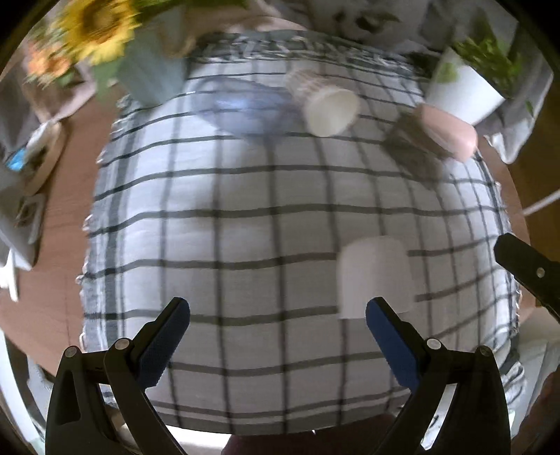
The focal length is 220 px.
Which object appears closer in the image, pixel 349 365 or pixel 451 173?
pixel 349 365

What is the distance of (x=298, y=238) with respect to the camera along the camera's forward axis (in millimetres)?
215

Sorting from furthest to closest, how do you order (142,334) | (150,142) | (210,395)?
(150,142) > (210,395) > (142,334)

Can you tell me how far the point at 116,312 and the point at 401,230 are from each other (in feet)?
1.13

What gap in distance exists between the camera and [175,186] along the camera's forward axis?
22.3 centimetres

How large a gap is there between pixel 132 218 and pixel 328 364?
10.51 inches

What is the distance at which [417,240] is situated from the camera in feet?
0.73

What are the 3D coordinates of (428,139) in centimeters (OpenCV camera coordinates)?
(20.2, -13.1, 21.3)

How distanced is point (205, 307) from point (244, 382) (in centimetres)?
8.5

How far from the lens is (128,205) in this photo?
0.700 feet

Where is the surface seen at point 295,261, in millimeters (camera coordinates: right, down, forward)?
(18, 24, 209)

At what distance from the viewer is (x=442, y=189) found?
24.6cm

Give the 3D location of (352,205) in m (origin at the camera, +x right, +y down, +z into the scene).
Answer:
(0.084, -0.036, 0.228)

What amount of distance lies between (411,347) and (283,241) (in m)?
0.16

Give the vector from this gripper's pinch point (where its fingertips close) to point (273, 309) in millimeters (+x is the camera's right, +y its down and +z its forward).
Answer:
(-3, 34, 65)

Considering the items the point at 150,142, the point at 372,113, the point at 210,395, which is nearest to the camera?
the point at 210,395

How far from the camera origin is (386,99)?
0.29 meters

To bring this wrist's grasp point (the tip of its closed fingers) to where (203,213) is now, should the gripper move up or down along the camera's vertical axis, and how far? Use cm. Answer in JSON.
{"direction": "up", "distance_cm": 6.0}

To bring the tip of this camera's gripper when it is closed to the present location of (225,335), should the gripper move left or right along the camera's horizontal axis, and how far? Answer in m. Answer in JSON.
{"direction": "left", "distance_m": 0.050}

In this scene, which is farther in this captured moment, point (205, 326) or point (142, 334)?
point (205, 326)

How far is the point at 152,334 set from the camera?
0.229ft

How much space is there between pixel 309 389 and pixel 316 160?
25.3cm

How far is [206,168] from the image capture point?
0.756 ft

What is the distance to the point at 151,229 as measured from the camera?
0.21 metres

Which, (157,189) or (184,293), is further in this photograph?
(157,189)

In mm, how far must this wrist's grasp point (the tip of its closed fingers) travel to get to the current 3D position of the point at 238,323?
85

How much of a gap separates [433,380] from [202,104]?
1.129 feet
